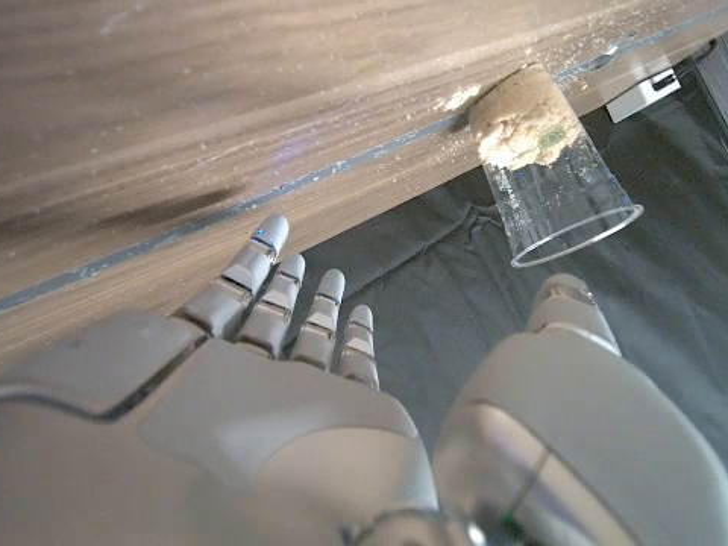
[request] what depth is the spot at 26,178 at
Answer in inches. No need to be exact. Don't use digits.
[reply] four inches
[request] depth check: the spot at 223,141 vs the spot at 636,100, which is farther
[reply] the spot at 636,100
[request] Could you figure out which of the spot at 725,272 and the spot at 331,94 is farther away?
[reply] the spot at 725,272
